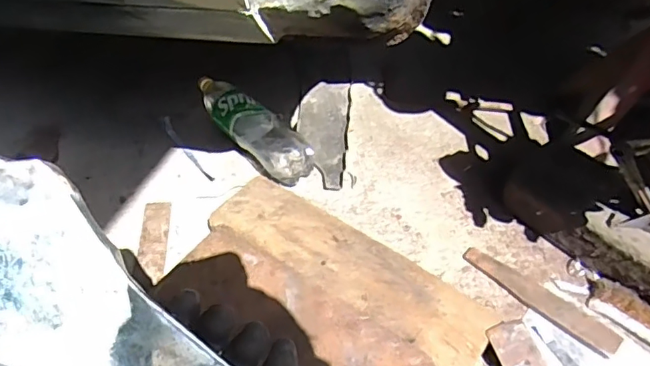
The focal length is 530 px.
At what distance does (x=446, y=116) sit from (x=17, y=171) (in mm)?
918

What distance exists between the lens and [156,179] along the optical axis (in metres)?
1.045

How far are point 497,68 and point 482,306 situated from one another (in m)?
0.693

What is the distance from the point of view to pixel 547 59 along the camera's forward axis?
1254 mm

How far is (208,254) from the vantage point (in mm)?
628

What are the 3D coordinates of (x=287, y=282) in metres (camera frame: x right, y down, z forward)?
(-0.042, 0.112, 0.594)

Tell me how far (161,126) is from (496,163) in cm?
70.1

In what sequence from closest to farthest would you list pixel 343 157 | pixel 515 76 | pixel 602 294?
pixel 602 294, pixel 343 157, pixel 515 76

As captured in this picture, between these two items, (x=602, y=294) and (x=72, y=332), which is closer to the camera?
(x=72, y=332)

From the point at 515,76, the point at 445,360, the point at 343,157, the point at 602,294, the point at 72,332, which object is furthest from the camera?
the point at 515,76

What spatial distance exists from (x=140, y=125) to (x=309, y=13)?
2.397ft

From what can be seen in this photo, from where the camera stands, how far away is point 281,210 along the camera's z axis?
0.930 meters

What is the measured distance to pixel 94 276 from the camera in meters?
0.325

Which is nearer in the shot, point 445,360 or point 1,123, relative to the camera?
point 445,360

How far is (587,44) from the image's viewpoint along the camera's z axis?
49.46 inches

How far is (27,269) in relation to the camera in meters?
0.321

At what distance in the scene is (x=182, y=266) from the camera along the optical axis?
0.622m

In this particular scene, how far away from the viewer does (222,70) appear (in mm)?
1139

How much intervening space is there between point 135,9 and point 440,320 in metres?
0.590

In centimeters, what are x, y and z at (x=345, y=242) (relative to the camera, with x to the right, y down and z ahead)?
(3.4, 9.9, 87.9)

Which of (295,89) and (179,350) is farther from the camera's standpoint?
(295,89)

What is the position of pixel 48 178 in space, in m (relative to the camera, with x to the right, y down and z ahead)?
(-0.173, -0.003, 0.330)

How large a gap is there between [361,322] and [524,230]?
0.486m
